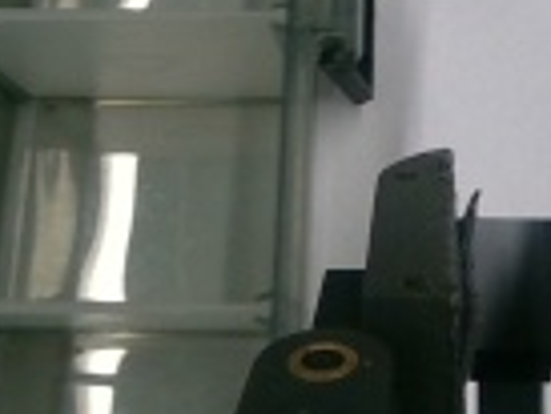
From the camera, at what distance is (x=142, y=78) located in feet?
0.593

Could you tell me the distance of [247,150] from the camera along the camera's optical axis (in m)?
0.188

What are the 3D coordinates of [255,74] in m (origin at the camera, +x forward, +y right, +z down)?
(0.173, -0.003, -0.026)

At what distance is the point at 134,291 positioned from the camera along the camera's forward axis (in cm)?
18.6

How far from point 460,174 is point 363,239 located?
0.96 inches

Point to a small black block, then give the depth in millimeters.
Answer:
(516,311), 85 millimeters

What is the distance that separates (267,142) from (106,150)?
3.4cm

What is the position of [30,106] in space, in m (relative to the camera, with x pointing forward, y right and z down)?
(0.196, -0.050, -0.022)

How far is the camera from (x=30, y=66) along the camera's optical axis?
0.178m

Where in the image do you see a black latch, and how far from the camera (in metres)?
[347, 22], 0.158 metres

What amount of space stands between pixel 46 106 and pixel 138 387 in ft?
0.205

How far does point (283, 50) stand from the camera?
15.2 cm

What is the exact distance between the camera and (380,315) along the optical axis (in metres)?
0.075

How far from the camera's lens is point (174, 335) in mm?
182

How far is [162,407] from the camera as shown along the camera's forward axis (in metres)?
0.180
